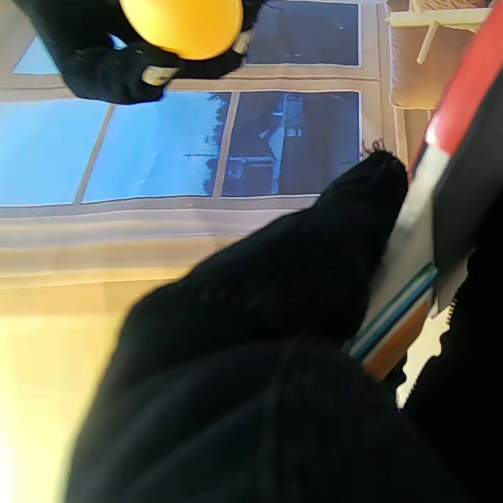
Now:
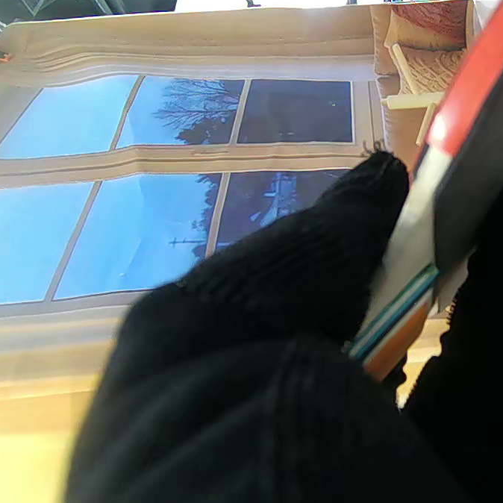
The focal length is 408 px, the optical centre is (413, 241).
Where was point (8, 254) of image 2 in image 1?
[37, 162]
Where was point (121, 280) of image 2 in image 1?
[141, 188]
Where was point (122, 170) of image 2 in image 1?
hidden
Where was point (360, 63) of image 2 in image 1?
out of view
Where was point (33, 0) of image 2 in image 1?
out of view
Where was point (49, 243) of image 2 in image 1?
[73, 153]
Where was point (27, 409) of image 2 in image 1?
[65, 294]
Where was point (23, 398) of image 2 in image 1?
[61, 285]
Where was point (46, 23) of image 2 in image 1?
out of view
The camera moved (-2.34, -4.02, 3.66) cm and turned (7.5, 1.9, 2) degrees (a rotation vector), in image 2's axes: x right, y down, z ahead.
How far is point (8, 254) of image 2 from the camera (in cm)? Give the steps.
Match in image 1: (37, 162)
Lens distortion: too large to triangulate
Depth ≈ 58.5 cm
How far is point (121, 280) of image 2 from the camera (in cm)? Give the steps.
Match in image 1: (141, 188)
Lens distortion: small
Corrected for the turn = (141, 188) rotated by (-7.5, -1.9, -2) degrees = (122, 251)
Disparity in y = 251 − 280 = -29 px
Pixels from centre = 251 − 241 = 10 px
Depth = (focal length × move down − pixels from centre × move ahead) ÷ disparity = (408 × (-4.02) − 10 × 3.66) ÷ (-29) = (-1640.16 − 36.6) ÷ (-29) = -1676.76 ÷ (-29) = 57.8 cm
